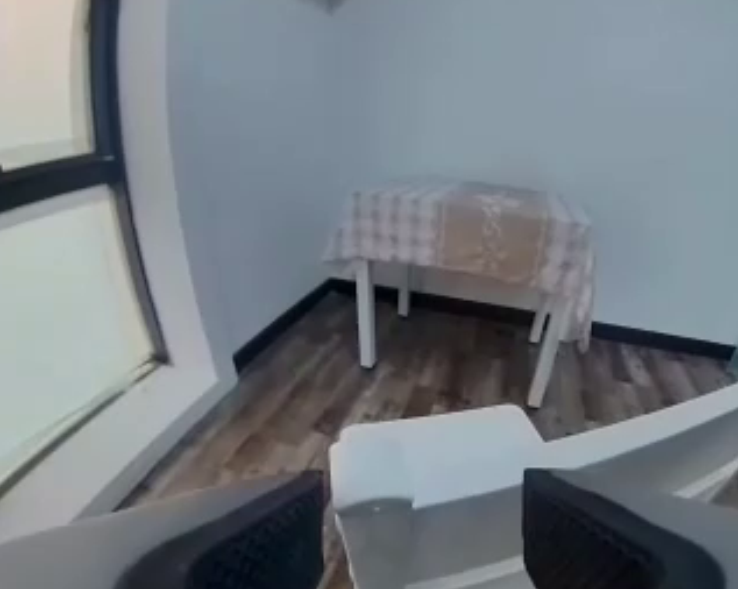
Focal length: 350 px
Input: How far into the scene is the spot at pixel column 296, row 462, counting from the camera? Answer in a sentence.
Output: Judging by eye, the spot at pixel column 296, row 462 is 1.08 metres from the camera.
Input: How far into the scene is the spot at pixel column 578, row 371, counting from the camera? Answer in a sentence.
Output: Judging by eye, the spot at pixel column 578, row 371 is 1.43 metres from the camera.
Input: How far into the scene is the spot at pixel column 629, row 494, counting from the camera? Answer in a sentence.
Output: Judging by eye, the spot at pixel column 629, row 494 is 0.06 metres from the camera.
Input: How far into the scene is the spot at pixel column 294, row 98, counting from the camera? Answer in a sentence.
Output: Judging by eye, the spot at pixel column 294, row 98 is 1.50 metres from the camera.
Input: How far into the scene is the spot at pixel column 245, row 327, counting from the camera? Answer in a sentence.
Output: Judging by eye, the spot at pixel column 245, row 327 is 1.51 metres from the camera.
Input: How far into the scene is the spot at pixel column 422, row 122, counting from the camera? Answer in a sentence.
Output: Judging by eye, the spot at pixel column 422, row 122 is 1.61 metres from the camera.
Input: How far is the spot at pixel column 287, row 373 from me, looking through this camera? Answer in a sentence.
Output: From the lens, the spot at pixel column 287, row 373 is about 1.49 metres away.
